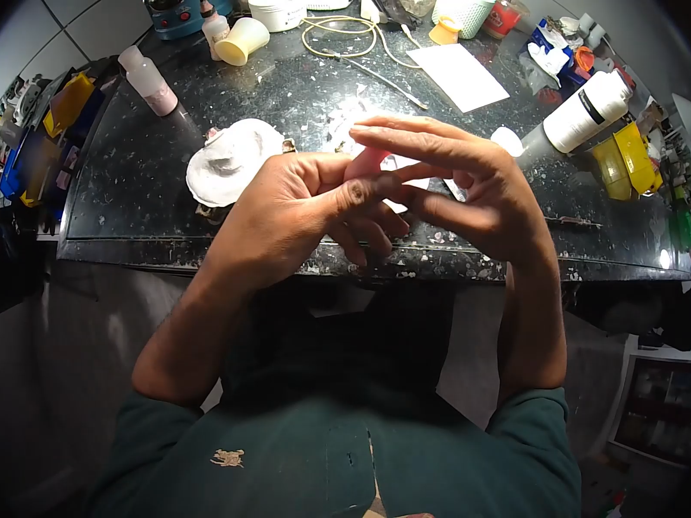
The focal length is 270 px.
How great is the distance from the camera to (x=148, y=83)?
0.204 m

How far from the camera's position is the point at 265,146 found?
241mm

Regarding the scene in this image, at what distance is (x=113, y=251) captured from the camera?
245 mm

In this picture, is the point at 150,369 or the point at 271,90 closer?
the point at 150,369

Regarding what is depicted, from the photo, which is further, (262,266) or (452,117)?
(452,117)

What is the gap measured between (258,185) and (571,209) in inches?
16.65

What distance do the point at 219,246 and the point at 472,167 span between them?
16.5cm

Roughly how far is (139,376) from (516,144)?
1.749ft

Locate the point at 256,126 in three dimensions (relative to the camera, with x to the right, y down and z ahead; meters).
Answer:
(-0.092, -0.140, 0.243)

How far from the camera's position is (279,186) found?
152 millimetres

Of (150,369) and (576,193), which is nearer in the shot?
(150,369)

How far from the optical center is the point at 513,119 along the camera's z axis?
0.997 feet

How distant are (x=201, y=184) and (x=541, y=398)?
0.432 metres

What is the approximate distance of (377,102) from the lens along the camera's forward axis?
0.946ft

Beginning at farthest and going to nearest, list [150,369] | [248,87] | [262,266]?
[248,87]
[150,369]
[262,266]

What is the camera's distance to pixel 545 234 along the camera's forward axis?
0.156m

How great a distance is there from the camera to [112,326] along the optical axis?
0.878 metres

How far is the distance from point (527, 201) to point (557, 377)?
233 mm

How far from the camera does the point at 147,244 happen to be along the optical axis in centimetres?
25.0

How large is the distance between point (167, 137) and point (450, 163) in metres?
0.337

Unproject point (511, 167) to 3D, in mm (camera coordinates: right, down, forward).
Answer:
(103, -57, 135)

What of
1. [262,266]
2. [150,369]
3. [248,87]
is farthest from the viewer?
[248,87]

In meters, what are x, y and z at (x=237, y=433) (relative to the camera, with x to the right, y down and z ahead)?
(-0.091, 0.150, 0.178)
